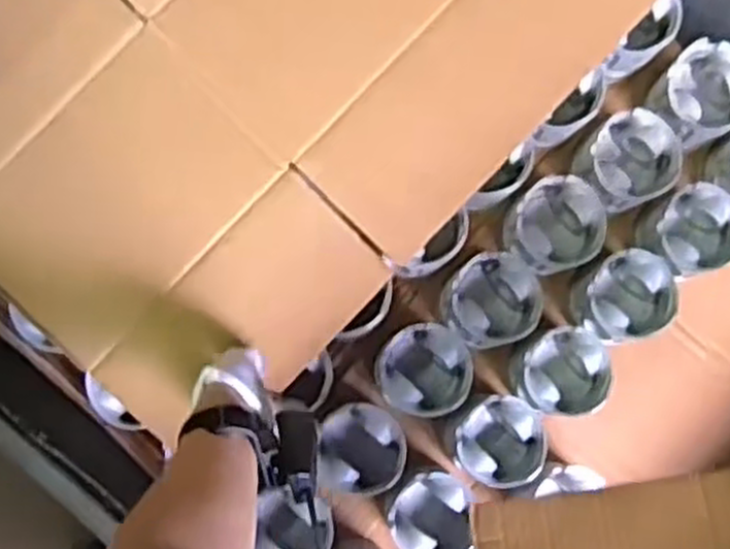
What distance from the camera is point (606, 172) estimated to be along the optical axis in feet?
2.822

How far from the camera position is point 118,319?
87.6 centimetres

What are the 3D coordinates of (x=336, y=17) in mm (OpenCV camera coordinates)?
(-29, -258, 899)

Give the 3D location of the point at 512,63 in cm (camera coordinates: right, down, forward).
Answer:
(15.6, -21.3, 90.1)

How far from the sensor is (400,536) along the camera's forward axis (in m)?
0.780

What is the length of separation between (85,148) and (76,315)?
171 millimetres

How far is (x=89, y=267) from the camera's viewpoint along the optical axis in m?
0.851

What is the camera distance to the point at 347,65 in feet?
2.973

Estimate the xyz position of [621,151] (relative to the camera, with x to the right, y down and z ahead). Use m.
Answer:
(0.270, -0.122, 0.886)

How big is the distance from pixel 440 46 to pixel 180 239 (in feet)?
1.096

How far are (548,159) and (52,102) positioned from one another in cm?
50.5

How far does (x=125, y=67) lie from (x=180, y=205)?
140mm

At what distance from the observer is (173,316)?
77.2 cm

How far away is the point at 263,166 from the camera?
88.0 cm

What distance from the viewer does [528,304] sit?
33.19 inches

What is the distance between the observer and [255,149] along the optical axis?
872mm
